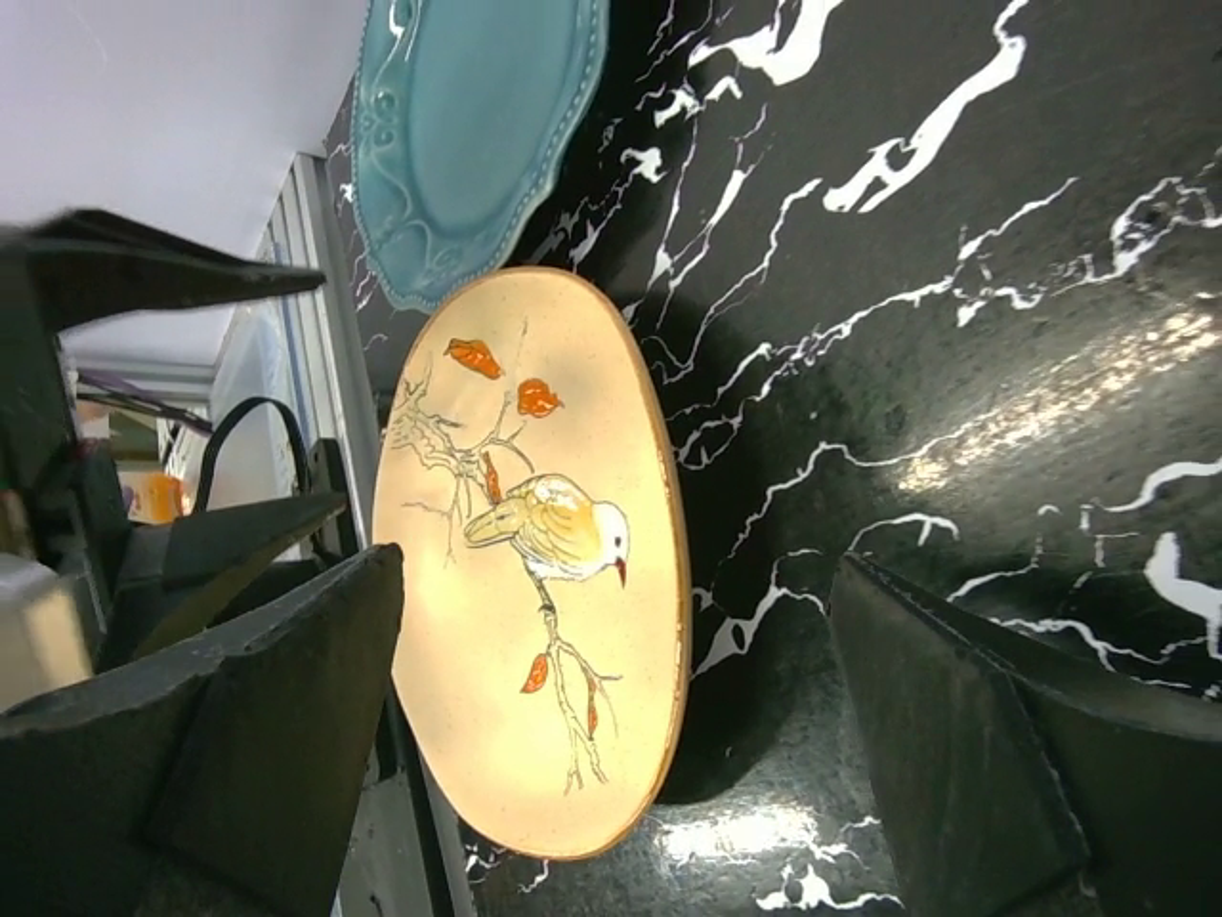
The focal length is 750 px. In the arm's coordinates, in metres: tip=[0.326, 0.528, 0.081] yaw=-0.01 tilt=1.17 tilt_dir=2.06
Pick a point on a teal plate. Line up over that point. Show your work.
Teal plate: at (472, 94)
Spot straight below the gripper: (809, 552)
Gap right in the picture ≈ -0.149 m
Gap up in the picture ≈ 0.188 m
Picture right, in the arm's axes = (cos(yaw), sin(yaw)) = (cos(-0.01), sin(-0.01)) = (1.000, -0.010)
Picture up, in the arm's axes = (-sin(yaw), cos(yaw)) = (0.010, 1.000)
Move = gap right * picture right + gap up * picture up = -0.149 * (1.000, -0.010) + 0.188 * (0.010, 1.000) = (-0.147, 0.189) m
Goal = tip + move = (0.326, 0.528) + (-0.147, 0.189) = (0.179, 0.717) m
Distance to move = sqrt((-0.147)^2 + 0.189^2) = 0.239 m
Already lined up (within 0.02 m)? 0.239 >= 0.02, so no
